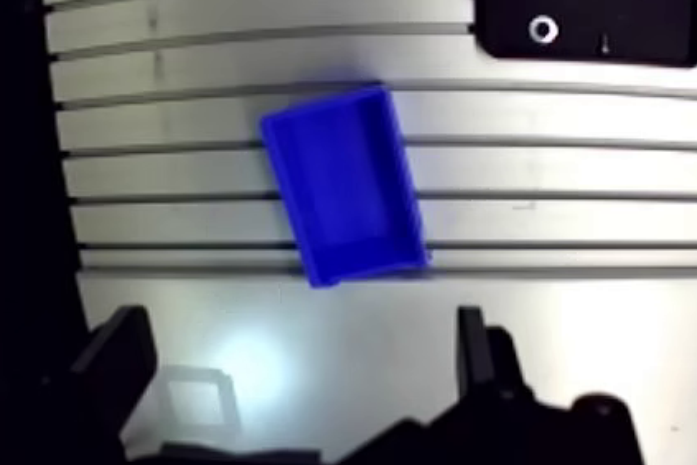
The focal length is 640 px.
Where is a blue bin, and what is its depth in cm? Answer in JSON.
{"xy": [333, 140], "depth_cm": 55.9}
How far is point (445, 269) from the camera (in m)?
0.604
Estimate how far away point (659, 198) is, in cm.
57.4
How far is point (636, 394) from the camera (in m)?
0.643
